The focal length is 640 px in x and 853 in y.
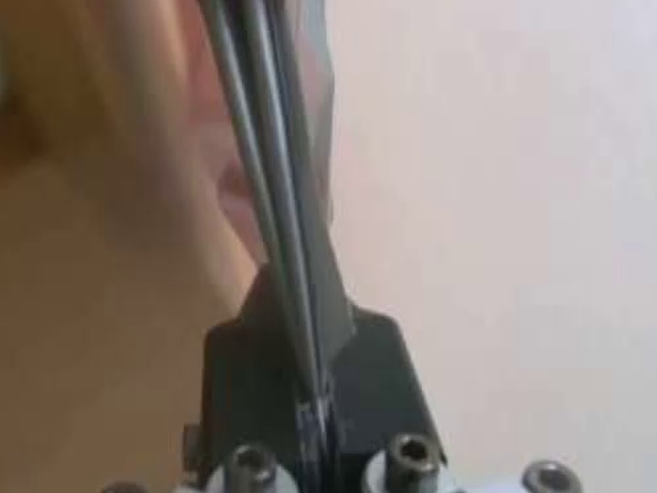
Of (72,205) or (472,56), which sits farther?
(472,56)

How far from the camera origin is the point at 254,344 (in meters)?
0.120

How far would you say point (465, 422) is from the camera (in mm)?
404

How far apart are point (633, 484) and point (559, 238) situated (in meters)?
0.116

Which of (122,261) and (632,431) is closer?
(122,261)

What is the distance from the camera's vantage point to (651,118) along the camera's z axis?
0.433 m

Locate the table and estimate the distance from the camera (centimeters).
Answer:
[602, 216], 42.4 centimeters

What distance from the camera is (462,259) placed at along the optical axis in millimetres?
427

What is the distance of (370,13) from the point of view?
0.467m

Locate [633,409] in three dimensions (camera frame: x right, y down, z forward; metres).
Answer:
(0.175, 0.072, 0.397)

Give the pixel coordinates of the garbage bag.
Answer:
(258, 85)

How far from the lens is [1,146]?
112 mm

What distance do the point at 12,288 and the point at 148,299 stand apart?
32 millimetres

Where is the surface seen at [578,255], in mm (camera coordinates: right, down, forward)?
(151, 5, 421)

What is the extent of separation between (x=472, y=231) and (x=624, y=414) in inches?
4.64

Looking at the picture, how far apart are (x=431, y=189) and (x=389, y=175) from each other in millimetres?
28

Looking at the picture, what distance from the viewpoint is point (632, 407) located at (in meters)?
0.397

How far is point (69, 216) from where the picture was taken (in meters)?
0.121
